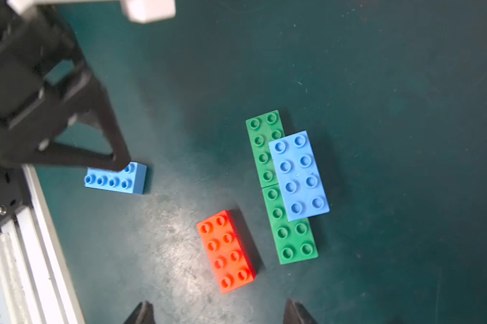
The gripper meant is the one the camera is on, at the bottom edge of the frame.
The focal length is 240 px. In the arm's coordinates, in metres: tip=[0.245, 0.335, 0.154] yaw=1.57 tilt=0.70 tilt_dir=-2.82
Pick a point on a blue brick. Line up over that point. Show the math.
Blue brick: at (303, 194)
Spot straight below the gripper: (250, 271)
Gap right in the picture: about 0.046 m
Gap up in the picture: about 0.061 m
Picture right, in the arm's axes = (cos(yaw), sin(yaw)) = (cos(1.57), sin(1.57)) = (0.001, 1.000)
Picture up, in the arm's axes = (-sin(yaw), cos(yaw)) = (-1.000, 0.001)
Move = gap right * picture right + gap up * picture up = 0.046 * (0.001, 1.000) + 0.061 * (-1.000, 0.001) = (-0.061, 0.046) m
Target = tip + move = (0.245, 0.335) + (-0.061, 0.046) = (0.184, 0.381) m
Distance to move = sqrt((-0.061)^2 + 0.046^2) = 0.076 m
Lined up before moving (within 0.02 m)? 0.076 >= 0.02, so no
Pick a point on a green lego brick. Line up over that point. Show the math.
Green lego brick: at (265, 128)
Spot straight below the gripper: (250, 271)
Gap right in the picture: about 0.017 m
Gap up in the picture: about 0.125 m
Picture right, in the arm's axes = (cos(yaw), sin(yaw)) = (cos(1.57), sin(1.57)) = (0.001, 1.000)
Picture up, in the arm's axes = (-sin(yaw), cos(yaw)) = (-1.000, 0.001)
Move = gap right * picture right + gap up * picture up = 0.017 * (0.001, 1.000) + 0.125 * (-1.000, 0.001) = (-0.125, 0.017) m
Target = tip + move = (0.245, 0.335) + (-0.125, 0.017) = (0.120, 0.352) m
Distance to move = sqrt((-0.125)^2 + 0.017^2) = 0.126 m
Lined up before moving (within 0.02 m)? 0.126 >= 0.02, so no
